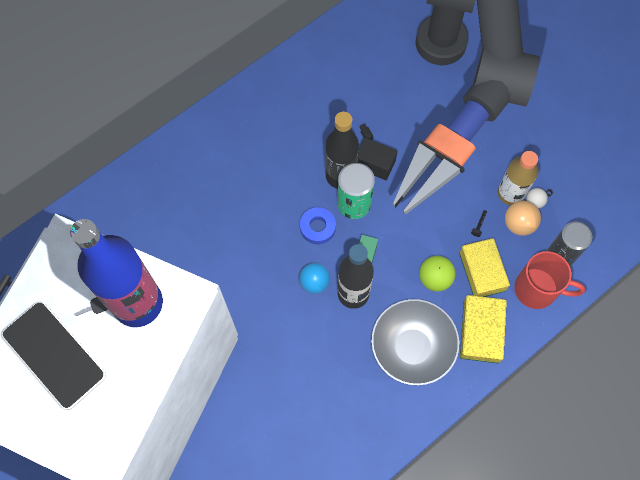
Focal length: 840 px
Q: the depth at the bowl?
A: Relative to the camera, the bowl sits at a depth of 1.54 meters.
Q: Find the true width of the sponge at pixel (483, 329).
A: The estimated width of the sponge at pixel (483, 329) is 0.08 meters.
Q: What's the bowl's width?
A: The real-world width of the bowl is close to 0.15 meters.
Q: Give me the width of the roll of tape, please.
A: To grasp the roll of tape, the gripper must open about 0.07 meters.
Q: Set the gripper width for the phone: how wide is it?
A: The true width of the phone is 0.08 meters.
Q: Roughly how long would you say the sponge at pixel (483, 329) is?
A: Measured end to end, the sponge at pixel (483, 329) is approximately 0.12 meters.
